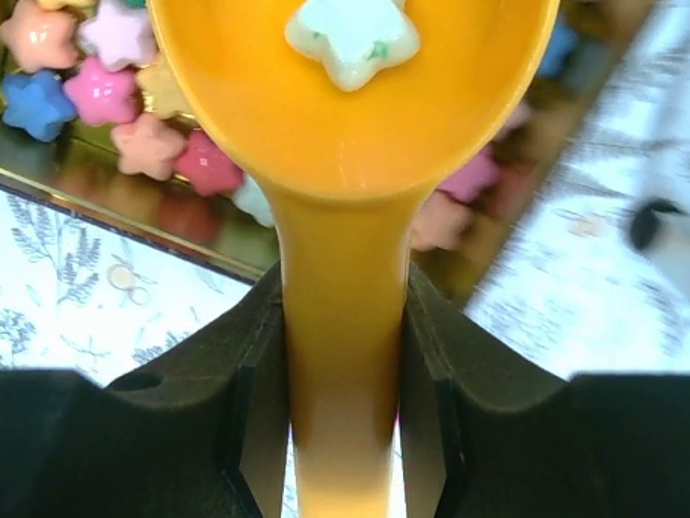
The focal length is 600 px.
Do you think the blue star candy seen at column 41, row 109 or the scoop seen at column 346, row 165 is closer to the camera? scoop
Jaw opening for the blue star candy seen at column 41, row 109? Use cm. 2
